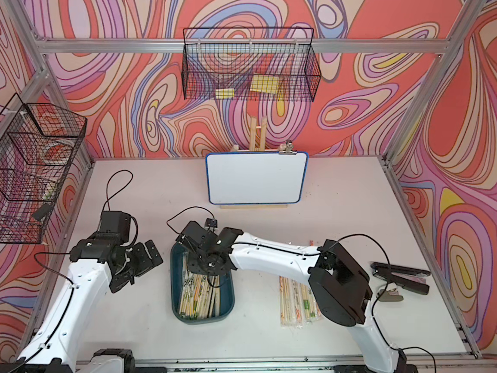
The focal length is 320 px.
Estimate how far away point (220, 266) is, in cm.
65.5
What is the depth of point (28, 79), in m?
0.904
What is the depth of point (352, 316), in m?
0.517
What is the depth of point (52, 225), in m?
1.027
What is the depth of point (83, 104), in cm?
107.3
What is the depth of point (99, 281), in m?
0.527
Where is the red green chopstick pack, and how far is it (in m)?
(285, 286), 0.902 m
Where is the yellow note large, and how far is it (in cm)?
(260, 83), 91.1 cm
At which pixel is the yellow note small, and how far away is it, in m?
(228, 93), 0.843 m
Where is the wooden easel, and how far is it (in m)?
(260, 147), 0.913 m
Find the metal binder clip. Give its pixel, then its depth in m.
(287, 148), 0.885 m
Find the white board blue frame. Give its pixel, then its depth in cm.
(246, 178), 96.4 cm
